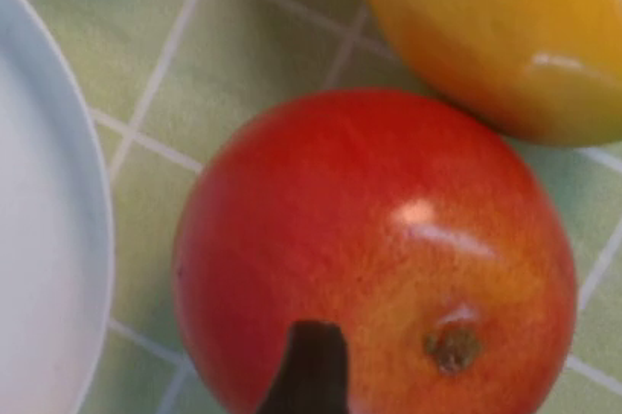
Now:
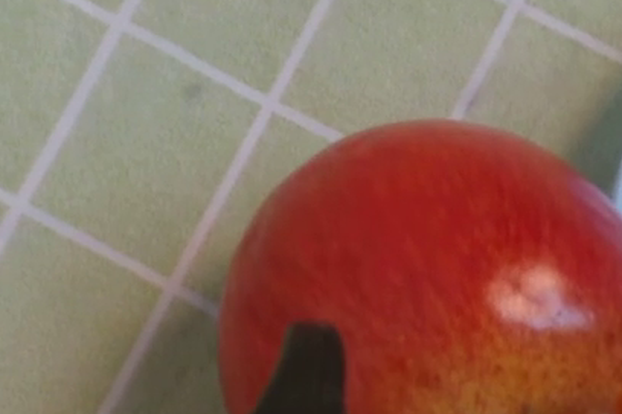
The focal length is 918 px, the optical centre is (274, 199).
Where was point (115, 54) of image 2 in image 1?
out of view
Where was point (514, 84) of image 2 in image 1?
out of view
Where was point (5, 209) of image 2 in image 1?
out of view
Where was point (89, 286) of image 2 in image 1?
out of view
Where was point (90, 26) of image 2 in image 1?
out of view
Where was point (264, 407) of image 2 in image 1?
on the gripper
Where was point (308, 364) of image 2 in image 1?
on the gripper
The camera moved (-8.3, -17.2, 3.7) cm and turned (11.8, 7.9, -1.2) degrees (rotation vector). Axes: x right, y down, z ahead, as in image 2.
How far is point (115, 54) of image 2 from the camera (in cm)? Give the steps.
In image 1: out of view, so can't triangulate
Depth by eye ≈ 21.7 cm
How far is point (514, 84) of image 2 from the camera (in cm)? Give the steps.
In image 1: out of view, so can't triangulate
Depth by eye ≈ 21.5 cm
